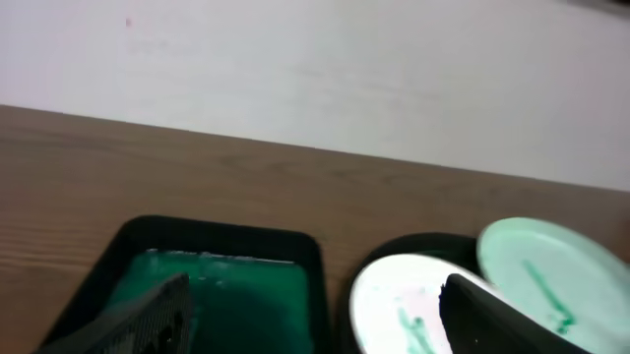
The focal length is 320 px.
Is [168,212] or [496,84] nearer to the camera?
[168,212]

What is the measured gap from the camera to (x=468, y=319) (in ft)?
0.266

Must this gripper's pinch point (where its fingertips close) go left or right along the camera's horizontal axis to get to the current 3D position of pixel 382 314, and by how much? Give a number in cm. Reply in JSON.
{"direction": "right", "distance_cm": 6.5}

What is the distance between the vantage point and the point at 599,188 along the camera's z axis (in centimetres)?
80.6

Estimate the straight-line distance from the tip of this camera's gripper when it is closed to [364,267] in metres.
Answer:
0.260

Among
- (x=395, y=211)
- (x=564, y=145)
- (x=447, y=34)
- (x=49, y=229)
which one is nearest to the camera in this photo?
(x=49, y=229)

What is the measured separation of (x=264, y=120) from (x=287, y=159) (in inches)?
3.82

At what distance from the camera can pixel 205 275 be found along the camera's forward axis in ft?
1.010

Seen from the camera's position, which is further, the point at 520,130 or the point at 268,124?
the point at 520,130

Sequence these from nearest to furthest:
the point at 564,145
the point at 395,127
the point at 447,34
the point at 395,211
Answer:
the point at 395,211, the point at 447,34, the point at 395,127, the point at 564,145

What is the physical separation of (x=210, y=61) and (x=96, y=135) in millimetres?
219

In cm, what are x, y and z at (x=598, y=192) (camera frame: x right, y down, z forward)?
(69.1, 3.6, 77.6)

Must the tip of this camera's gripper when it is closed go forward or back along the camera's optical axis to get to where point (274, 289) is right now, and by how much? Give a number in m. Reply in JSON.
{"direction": "forward", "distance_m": 0.216}

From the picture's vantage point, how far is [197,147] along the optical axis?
54.1 centimetres

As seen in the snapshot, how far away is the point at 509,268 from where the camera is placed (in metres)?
0.393

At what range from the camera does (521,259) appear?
40.7 cm

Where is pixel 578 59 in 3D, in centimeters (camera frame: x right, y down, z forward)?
(52.3, -23.6, 63.1)

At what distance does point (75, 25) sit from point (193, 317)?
0.507 meters

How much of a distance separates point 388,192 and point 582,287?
0.919ft

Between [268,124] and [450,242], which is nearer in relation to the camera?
[450,242]

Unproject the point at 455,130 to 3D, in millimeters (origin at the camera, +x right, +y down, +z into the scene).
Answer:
(293, -100, 673)

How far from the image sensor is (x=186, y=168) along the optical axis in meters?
0.478

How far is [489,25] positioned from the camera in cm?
57.8

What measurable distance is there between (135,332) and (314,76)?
1.839 ft

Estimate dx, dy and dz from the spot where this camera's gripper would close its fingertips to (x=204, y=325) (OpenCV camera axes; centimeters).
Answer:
(-9.2, 8.9, 16.8)

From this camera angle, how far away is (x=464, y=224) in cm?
50.5

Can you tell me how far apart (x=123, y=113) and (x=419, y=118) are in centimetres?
56.3
